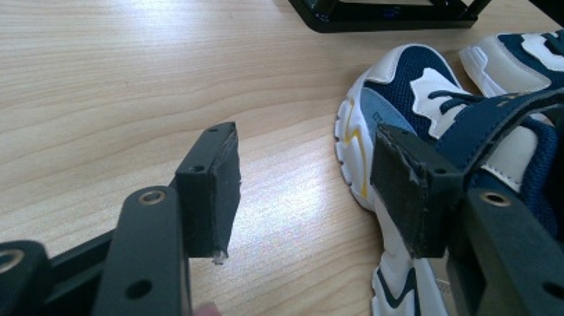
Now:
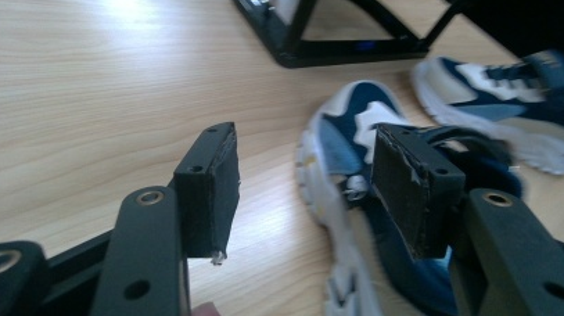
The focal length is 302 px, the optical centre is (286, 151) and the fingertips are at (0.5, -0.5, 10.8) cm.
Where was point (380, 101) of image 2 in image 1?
[434, 68]
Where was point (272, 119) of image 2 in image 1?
[306, 88]
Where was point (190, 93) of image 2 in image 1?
[214, 55]
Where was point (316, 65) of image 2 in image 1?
[352, 31]
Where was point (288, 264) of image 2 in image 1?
[328, 252]
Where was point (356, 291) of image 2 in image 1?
[416, 290]
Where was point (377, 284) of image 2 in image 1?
[442, 282]
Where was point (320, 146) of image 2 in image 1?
[363, 118]
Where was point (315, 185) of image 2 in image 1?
[358, 162]
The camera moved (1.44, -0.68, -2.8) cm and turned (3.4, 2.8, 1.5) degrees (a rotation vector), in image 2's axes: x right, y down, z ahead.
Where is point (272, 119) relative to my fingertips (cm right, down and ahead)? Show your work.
Same point in image 1: (306, 88)
Lens distortion: small
Corrected for the turn = (306, 88) rotated by (-3.4, -2.8, -1.5) degrees = (290, 106)
Parallax in x = 290 - 272 = 18 px
Pixels from centre = 290 - 286 = 4 px
Depth = (focal length * move right - pixels from centre * move ahead) / parallax = (302 * 1.44 - 4 * (-2.8)) / 18 = (434.88 - (-11.2)) / 18 = 446.08 / 18 = 24.8 cm
Right of the camera = (x - centre x) * depth / focal length = (272 - 286) * 24.8 / 302 = -1.1 cm
Down from the camera = (y - centre y) * depth / focal length = (119 - 151) * 24.8 / 302 = -2.6 cm
From the fingertips = (right, down, depth) - fingertips = (-1.1, -2.6, 24.8) - (0.5, -0.5, 10.8) = (-1.6, -2.1, 14.0) cm
Would closing now pinch that exact spot? no
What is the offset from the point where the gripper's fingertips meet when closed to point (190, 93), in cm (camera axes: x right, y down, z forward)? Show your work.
Same point in image 1: (214, 55)
Lens distortion: small
Corrected for the turn = (214, 55) rotated by (-3.4, -2.8, -1.5) degrees = (197, 75)
Parallax in y = 75 - 93 = -18 px
Pixels from centre = 75 - 151 = -76 px
Depth = (focal length * move down - pixels from centre * move ahead) / parallax = (302 * (-0.68) - (-76) * (-2.8)) / (-18) = (-205.36 - 212.8) / (-18) = -418.16 / (-18) = 23.2 cm
Right of the camera = (x - centre x) * depth / focal length = (190 - 286) * 23.2 / 302 = -7.4 cm
Down from the camera = (y - centre y) * depth / focal length = (93 - 151) * 23.2 / 302 = -4.5 cm
From the fingertips = (right, down, depth) - fingertips = (-7.4, -4.5, 23.2) - (0.5, -0.5, 10.8) = (-7.9, -4.0, 12.4) cm
Would closing now pinch that exact spot? no
